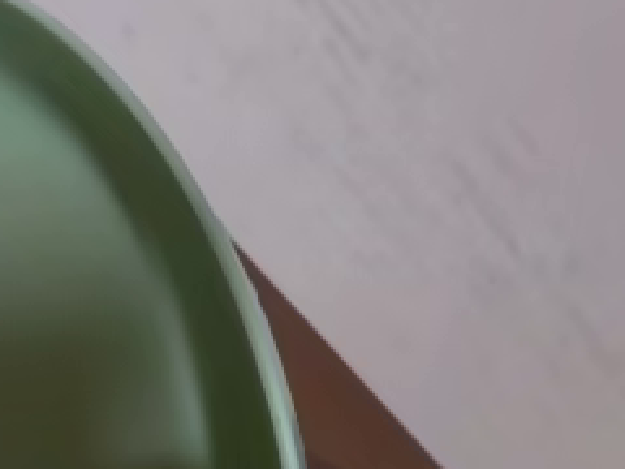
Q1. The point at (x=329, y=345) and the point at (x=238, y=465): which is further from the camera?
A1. The point at (x=329, y=345)

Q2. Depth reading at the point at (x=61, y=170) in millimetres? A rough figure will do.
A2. 125 mm

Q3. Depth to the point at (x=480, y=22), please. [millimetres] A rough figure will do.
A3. 416 mm

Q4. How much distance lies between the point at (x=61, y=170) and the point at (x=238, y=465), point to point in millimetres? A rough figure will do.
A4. 51 mm

